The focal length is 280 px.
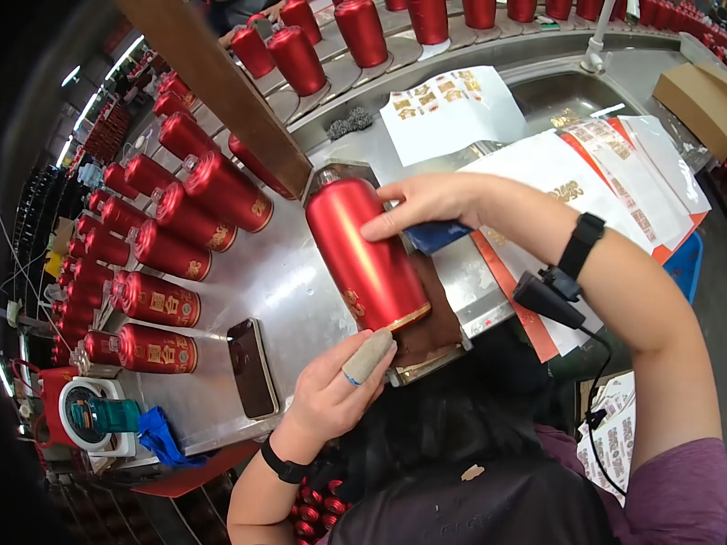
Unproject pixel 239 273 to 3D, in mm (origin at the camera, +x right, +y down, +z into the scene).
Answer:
(-227, 1, 476)

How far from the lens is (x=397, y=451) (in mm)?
320

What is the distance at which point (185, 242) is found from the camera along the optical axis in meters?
0.427

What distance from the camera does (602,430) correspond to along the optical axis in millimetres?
391

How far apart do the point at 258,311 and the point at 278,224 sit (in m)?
0.152

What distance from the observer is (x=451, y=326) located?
0.938 feet

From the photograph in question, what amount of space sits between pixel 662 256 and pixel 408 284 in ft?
1.287

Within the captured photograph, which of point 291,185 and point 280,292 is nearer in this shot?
point 291,185

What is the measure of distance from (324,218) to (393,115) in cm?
31.3

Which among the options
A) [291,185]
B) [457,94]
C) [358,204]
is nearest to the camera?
[358,204]

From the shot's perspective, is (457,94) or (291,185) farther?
(457,94)

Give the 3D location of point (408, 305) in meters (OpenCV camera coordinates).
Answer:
(0.045, 0.033, 0.275)

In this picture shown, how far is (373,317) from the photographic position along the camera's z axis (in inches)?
10.73

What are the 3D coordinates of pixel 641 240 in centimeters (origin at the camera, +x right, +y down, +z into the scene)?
(39.9, -5.0, 25.5)

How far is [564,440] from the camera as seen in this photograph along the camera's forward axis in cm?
28.3

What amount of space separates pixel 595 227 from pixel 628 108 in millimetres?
536

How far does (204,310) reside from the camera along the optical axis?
48.3cm

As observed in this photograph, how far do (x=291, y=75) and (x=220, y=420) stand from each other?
26.65 inches

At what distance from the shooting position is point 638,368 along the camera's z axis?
0.143 metres

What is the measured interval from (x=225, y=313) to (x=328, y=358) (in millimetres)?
316

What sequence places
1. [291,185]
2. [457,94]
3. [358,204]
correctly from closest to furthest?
[358,204], [291,185], [457,94]

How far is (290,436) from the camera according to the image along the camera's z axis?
10.27 inches

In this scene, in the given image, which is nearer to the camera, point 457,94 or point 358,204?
point 358,204
